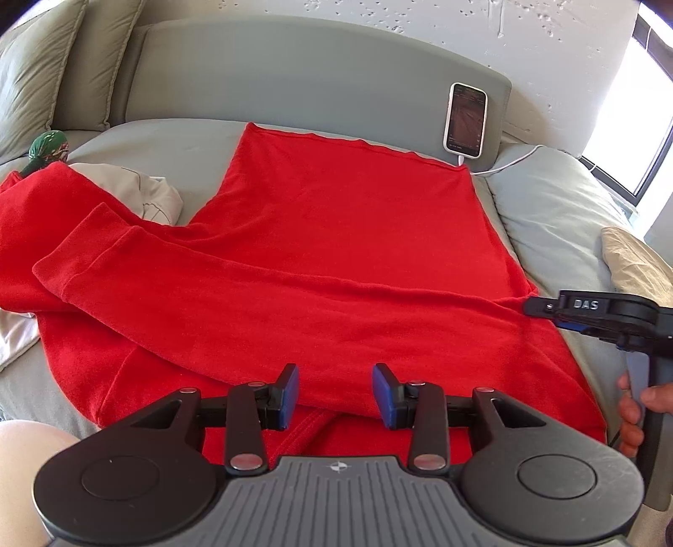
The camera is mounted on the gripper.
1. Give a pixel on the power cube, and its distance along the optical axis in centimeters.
Not found
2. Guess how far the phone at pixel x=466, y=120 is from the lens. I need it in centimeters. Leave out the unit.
52.6
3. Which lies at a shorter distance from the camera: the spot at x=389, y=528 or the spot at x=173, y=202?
spot at x=389, y=528
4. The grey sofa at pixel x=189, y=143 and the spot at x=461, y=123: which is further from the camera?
spot at x=461, y=123
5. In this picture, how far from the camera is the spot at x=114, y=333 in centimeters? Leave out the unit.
15.6
